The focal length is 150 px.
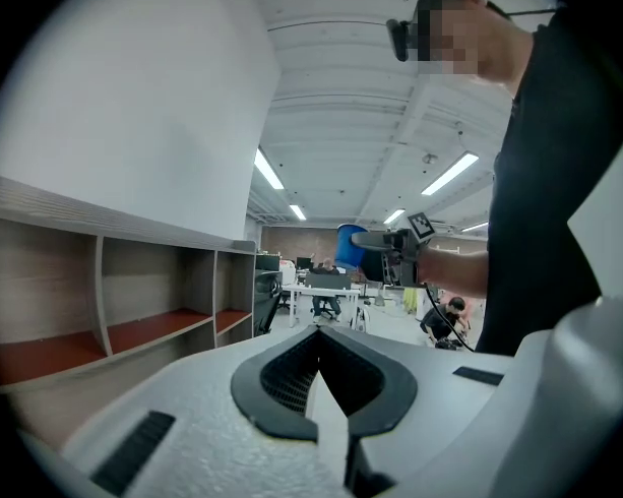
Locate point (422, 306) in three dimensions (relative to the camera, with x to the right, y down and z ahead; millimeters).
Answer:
(2545, 1323, 2923)

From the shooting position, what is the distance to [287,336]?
93 mm

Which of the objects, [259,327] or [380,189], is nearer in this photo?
[259,327]

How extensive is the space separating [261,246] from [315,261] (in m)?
1.884

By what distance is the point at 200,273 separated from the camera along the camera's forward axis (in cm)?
43.2

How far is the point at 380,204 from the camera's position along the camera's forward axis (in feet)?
13.177

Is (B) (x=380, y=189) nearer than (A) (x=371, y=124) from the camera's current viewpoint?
No

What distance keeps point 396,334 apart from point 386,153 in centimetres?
315.4

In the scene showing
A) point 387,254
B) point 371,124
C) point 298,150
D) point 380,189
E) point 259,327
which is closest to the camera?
point 387,254

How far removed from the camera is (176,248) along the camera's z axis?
15.75 inches

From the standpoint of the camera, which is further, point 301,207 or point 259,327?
point 301,207

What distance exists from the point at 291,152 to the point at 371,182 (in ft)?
5.743

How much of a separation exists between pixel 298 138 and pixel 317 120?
0.442 m

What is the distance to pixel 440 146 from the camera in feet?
5.197

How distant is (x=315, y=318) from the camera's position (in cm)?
311.1

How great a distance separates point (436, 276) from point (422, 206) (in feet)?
15.295

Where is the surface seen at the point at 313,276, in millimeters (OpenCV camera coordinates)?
(35, 496, 2675)

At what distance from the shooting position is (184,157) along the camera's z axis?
367 millimetres

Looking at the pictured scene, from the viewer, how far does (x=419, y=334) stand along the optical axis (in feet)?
7.645

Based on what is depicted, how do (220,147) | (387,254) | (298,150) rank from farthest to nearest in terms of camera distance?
1. (298,150)
2. (220,147)
3. (387,254)

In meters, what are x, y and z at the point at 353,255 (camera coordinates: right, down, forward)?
(0.077, 0.012, 0.278)

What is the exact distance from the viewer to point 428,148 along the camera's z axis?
5.590 ft

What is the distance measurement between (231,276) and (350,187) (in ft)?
10.780
